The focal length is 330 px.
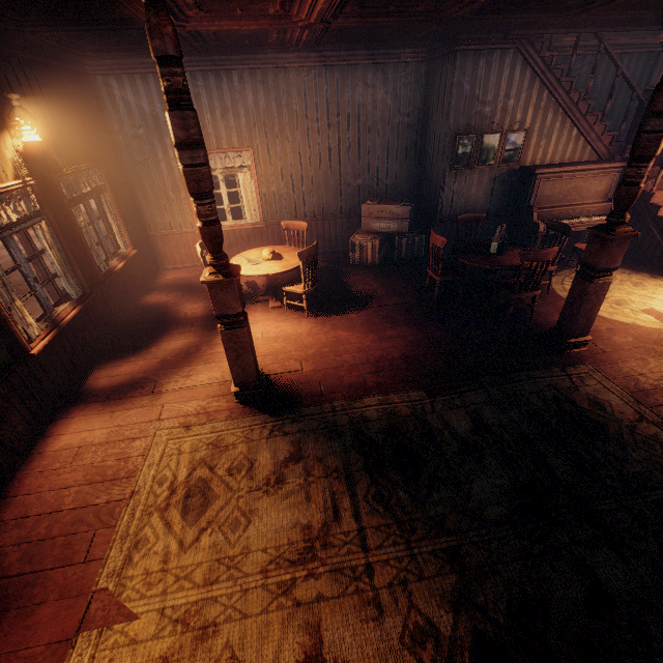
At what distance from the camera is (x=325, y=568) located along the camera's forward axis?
2539 mm

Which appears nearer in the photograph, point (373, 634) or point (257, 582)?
point (373, 634)

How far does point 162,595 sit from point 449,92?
8.13 metres

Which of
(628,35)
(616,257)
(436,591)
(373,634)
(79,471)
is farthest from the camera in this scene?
(628,35)

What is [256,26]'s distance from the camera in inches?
170

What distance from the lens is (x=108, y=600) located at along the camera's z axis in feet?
8.02

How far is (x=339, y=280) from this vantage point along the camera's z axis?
7027 millimetres

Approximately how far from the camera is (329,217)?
319 inches

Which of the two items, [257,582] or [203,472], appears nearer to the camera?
[257,582]

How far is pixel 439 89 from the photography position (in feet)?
21.1

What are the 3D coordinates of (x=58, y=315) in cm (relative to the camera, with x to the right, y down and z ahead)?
(-358, -21, 434)

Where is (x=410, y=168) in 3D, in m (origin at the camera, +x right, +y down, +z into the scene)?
(1.87, -3.85, 7.83)

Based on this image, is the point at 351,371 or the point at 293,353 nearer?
the point at 351,371

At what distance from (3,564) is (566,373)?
603cm

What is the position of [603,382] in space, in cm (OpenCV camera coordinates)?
(334, 63, 407)

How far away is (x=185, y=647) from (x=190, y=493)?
1.14 meters

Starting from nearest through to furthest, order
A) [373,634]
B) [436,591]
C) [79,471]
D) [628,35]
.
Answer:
[373,634]
[436,591]
[79,471]
[628,35]

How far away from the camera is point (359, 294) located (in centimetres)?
642

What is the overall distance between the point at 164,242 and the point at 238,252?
169 centimetres

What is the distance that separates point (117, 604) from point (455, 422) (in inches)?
131

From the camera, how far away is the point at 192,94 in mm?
6449

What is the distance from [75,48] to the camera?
4.91 metres

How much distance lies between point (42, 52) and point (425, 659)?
8.07 m
